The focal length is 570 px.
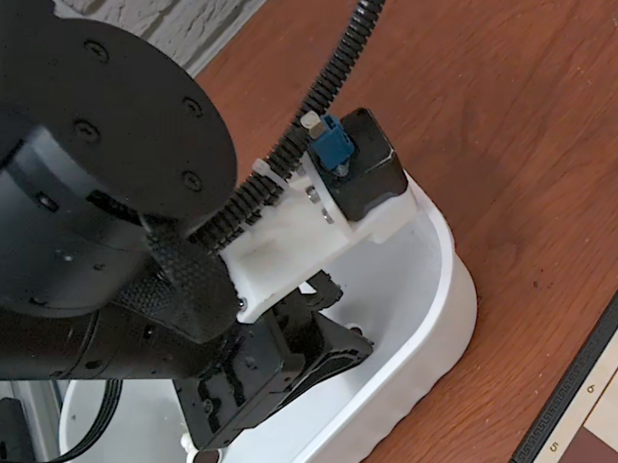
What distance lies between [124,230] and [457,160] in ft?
0.83

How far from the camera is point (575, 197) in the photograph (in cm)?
30.4

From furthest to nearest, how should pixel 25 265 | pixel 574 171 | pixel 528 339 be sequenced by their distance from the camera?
pixel 574 171, pixel 528 339, pixel 25 265

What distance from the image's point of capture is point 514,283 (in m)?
0.31

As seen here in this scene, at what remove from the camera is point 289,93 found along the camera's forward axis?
0.50 meters

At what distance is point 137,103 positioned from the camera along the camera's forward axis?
175mm

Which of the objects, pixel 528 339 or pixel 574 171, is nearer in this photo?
pixel 528 339

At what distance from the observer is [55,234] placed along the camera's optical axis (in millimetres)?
162

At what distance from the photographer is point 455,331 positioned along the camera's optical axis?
28.2 cm

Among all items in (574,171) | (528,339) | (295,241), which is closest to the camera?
(295,241)

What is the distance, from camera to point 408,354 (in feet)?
0.84

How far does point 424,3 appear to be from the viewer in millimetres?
451

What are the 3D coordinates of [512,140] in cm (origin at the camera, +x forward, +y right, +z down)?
(34.9, 12.8, -5.5)

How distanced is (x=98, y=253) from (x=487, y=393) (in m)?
0.20

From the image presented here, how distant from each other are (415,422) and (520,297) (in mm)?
88

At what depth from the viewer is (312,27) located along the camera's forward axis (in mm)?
519

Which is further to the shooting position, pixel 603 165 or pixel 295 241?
pixel 603 165

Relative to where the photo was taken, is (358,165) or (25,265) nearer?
(25,265)

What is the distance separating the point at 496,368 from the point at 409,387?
0.05 metres

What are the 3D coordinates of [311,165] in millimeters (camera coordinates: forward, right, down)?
(243, 4, -24)

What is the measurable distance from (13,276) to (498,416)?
0.21m

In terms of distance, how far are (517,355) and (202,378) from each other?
0.507 ft

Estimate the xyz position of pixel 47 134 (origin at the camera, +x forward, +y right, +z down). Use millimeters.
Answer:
(152, -54, -19)
